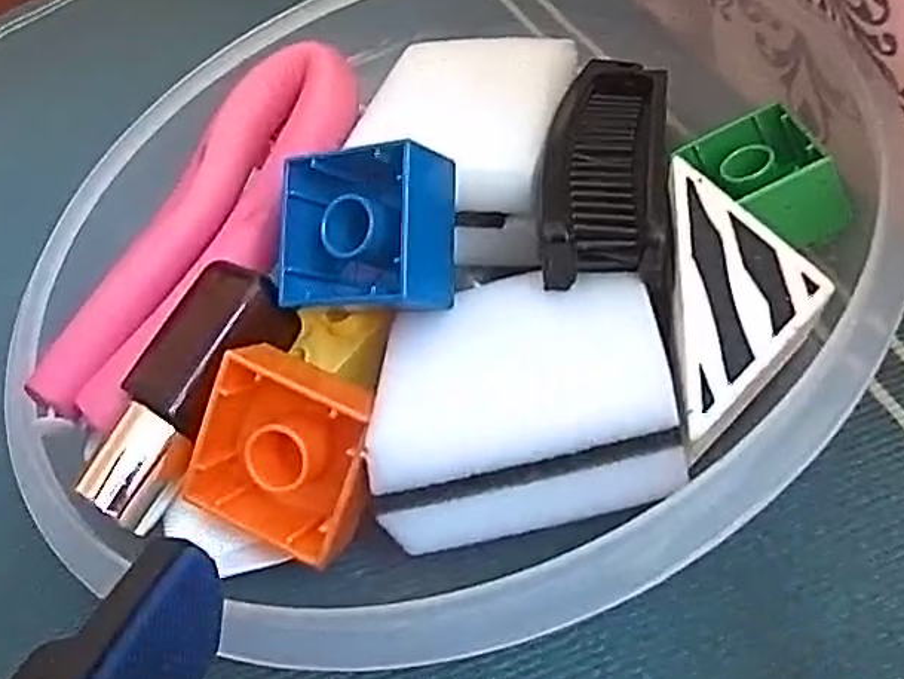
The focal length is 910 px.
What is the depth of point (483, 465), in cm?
15.6
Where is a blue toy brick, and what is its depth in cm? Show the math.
Location: (365, 220)
Opposite edges: (366, 146), (366, 305)
Size in pixels = 305 − 146 = 159 px
Physical size ≈ 3.1 cm
Depth = focal length × physical size / size in pixels = 910 × 3.1 / 159 = 17.7 cm
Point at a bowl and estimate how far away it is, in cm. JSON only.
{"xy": [737, 46], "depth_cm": 25.2}
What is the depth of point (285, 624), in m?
0.134
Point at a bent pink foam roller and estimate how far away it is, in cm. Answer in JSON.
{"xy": [300, 100], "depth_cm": 21.0}
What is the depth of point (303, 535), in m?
0.164
